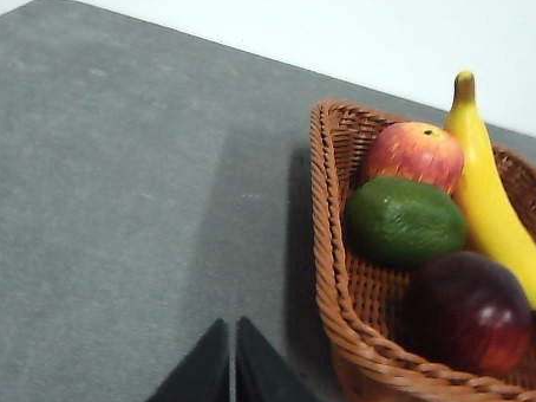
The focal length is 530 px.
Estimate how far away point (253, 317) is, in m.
0.298
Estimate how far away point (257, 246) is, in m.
0.353
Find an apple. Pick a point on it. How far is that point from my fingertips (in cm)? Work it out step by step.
Where the fingertips would meet: pixel (237, 334), depth ≈ 12.3 cm
Apple: pixel (417, 154), depth ≈ 37.3 cm
Forward = object depth - fingertip depth = 37.3 - 12.3 = 25.0 cm
Right of the fingertips ≈ 12.7 cm
Down from the fingertips ≈ -6.5 cm
Distance = √(forward² + right² + down²) = √(25.0² + 12.7² + (-6.5)²) = 28.8 cm
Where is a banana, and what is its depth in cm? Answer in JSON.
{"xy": [497, 205], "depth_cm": 37.7}
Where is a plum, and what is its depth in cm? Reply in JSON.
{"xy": [472, 310], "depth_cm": 26.0}
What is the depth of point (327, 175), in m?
0.330
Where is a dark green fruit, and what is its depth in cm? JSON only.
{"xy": [404, 219], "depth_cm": 32.7}
